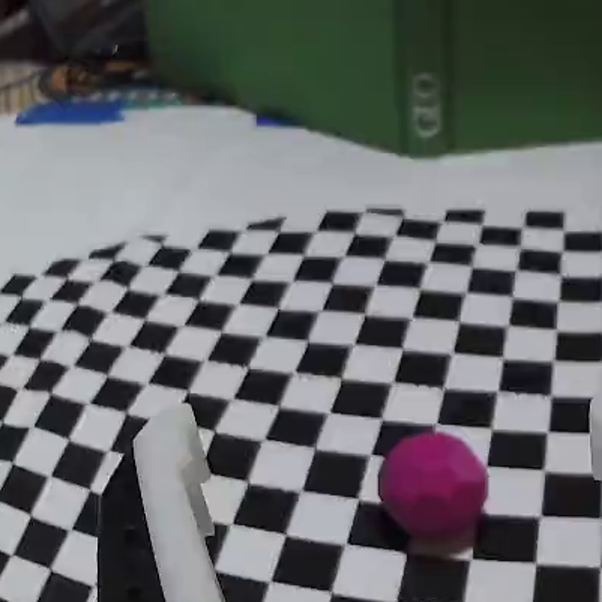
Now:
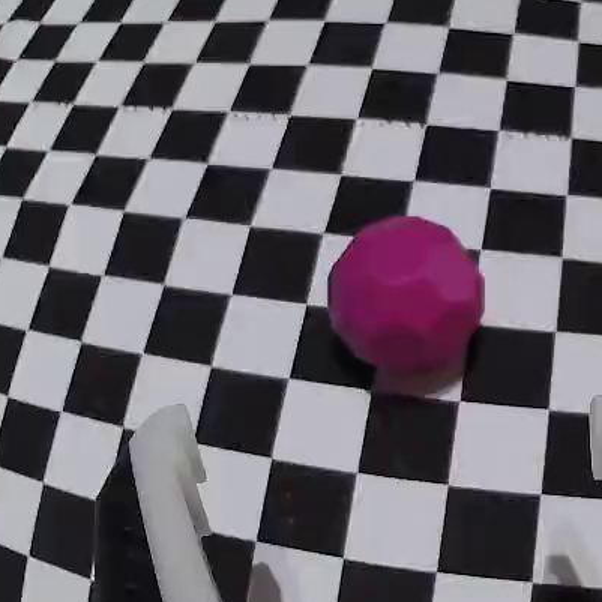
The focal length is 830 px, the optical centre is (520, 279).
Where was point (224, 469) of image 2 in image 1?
[295, 598]
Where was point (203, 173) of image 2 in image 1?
[276, 412]
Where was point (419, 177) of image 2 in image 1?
[440, 422]
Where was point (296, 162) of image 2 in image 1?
[348, 410]
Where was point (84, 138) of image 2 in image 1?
[177, 379]
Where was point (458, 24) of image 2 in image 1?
[466, 320]
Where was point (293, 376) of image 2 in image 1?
[349, 542]
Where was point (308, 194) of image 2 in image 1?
[358, 430]
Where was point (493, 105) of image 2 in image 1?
[494, 375]
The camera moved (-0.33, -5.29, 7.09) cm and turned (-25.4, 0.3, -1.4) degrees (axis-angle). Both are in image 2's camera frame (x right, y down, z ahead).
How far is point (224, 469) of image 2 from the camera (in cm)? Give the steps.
In image 1: (295, 598)
Lens distortion: too large to triangulate
Estimated depth: about 17.1 cm
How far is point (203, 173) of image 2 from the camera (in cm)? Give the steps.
In image 1: (276, 412)
Lens distortion: too large to triangulate
Estimated depth: about 21.2 cm
